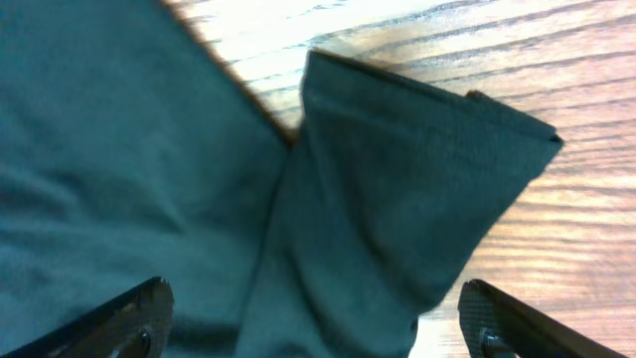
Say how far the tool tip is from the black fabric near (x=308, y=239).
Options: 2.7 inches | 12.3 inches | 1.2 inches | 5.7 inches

2.7 inches

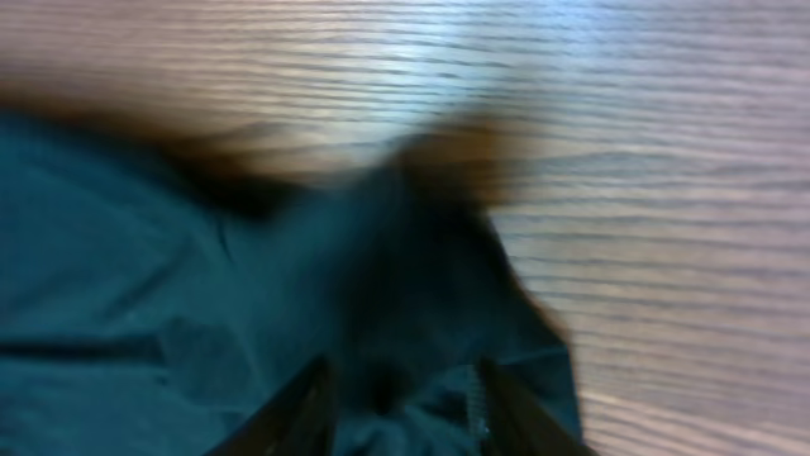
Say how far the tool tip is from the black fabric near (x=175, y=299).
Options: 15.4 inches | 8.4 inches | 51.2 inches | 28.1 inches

8.4 inches

